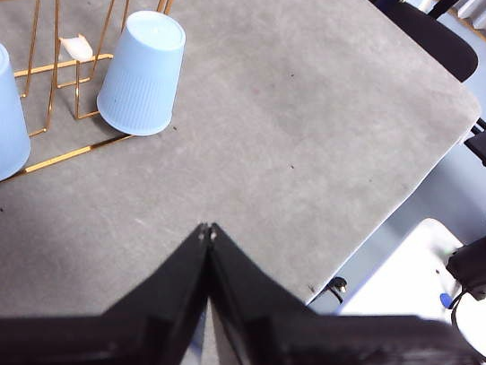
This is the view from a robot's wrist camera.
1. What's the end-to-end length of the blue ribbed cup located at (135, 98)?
Approximately 13.0 cm
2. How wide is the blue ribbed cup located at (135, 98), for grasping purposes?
Approximately 7.0 cm
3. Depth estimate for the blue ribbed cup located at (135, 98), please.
Approximately 41.2 cm
